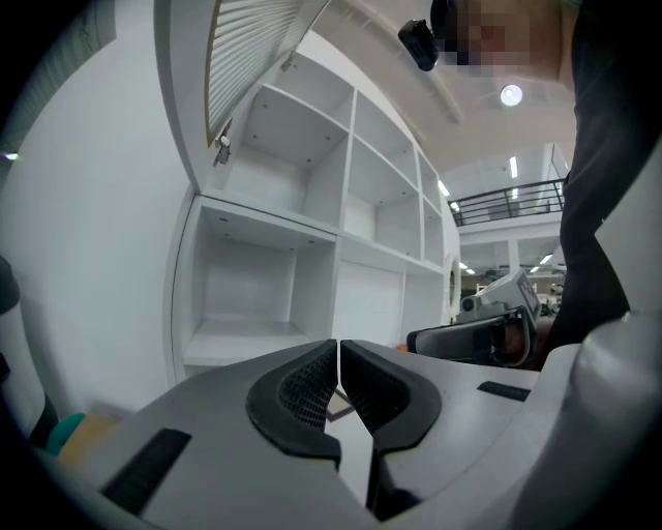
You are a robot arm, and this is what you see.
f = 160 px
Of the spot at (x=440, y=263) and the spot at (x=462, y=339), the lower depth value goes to the spot at (x=462, y=339).
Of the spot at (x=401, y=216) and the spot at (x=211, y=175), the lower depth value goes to the spot at (x=211, y=175).
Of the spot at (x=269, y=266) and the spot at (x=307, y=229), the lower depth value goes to the spot at (x=307, y=229).
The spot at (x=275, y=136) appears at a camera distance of 38.8 centimeters.
